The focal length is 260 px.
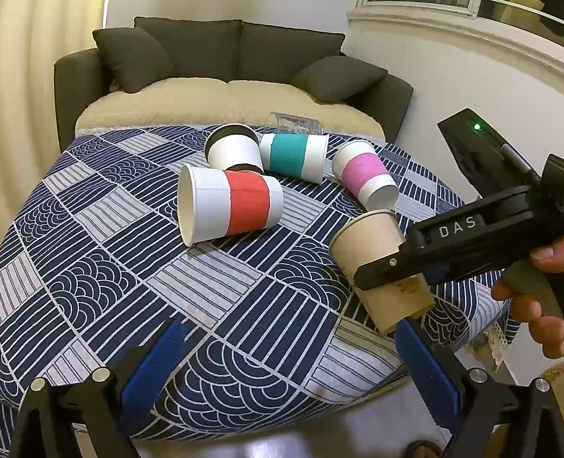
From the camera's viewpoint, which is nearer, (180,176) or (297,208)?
(180,176)

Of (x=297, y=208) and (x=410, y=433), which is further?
(x=410, y=433)

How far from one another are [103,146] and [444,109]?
1.037 meters

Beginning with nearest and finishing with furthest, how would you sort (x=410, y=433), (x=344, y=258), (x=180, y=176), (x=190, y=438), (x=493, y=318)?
(x=190, y=438) → (x=344, y=258) → (x=180, y=176) → (x=493, y=318) → (x=410, y=433)

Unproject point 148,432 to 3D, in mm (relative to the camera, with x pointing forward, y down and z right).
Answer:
(120, 133, -92)

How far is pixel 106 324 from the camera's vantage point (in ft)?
0.520

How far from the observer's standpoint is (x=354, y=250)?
205 mm

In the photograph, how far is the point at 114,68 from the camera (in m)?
0.683

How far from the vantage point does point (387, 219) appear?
20.7cm

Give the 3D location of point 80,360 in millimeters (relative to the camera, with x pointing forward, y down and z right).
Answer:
(130, 90, -147)

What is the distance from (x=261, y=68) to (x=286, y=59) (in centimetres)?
13.1

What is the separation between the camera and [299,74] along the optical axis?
1.086m

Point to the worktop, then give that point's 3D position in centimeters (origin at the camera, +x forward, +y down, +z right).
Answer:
[213,301], at (19.8, 5.7, -5.5)

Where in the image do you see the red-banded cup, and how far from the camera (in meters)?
(227, 205), 0.219 meters

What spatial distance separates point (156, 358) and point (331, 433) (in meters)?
0.566

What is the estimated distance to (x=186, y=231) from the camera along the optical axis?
22.9cm

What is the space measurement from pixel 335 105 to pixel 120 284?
1.005 m

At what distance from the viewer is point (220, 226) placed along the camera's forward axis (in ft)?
0.730

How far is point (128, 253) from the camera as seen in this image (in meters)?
0.219
